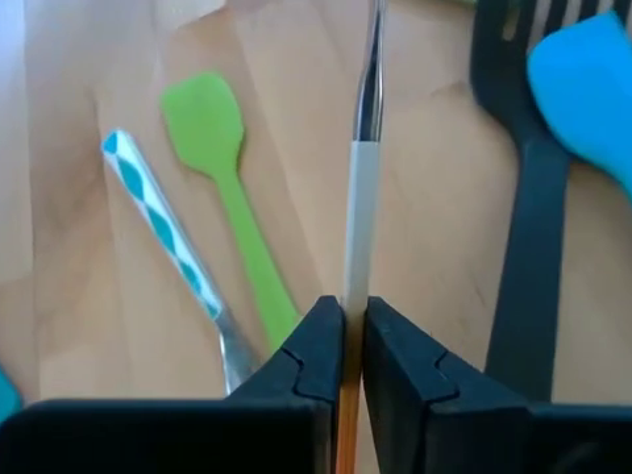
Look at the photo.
In this image, the depth of the spot at [84, 124] is roughly 24.7 cm.
For the spot at [30, 53] versus the spot at [529, 335], closer to the camera is the spot at [529, 335].
The camera is separated from the spot at [562, 184] by 16.8 cm.
Seen from the camera, of the spot at [84, 21] and the spot at [38, 396] the further one is the spot at [84, 21].
The distance from the camera to the spot at [626, 258] comes out to 16.1 cm.
